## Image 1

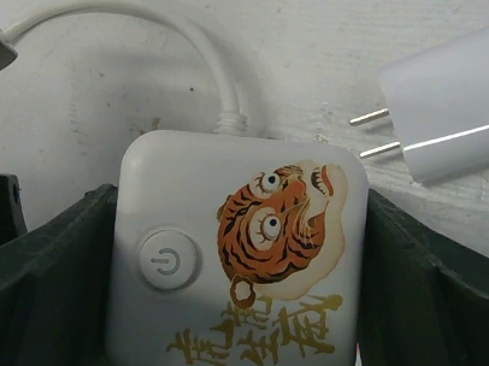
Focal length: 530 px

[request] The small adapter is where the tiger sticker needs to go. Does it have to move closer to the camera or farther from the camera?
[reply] farther
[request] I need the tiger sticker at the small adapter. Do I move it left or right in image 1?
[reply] right
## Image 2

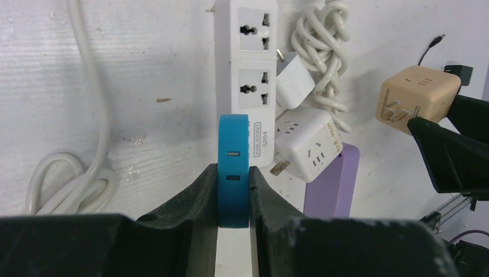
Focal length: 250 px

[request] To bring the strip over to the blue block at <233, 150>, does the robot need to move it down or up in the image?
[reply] down
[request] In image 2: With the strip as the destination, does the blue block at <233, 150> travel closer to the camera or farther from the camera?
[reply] farther
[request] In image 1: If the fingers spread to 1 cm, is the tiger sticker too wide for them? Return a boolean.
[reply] True
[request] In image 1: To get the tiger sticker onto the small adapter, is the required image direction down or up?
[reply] up
